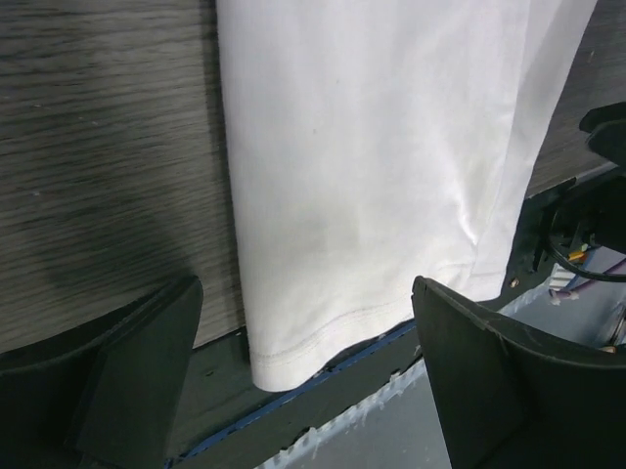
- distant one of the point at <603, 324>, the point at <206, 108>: The point at <603, 324>.
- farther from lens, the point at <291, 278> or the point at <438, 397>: The point at <291, 278>.
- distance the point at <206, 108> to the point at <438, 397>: 11.9cm.
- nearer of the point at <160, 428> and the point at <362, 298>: The point at <160, 428>.
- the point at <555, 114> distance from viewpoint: 25.9cm.
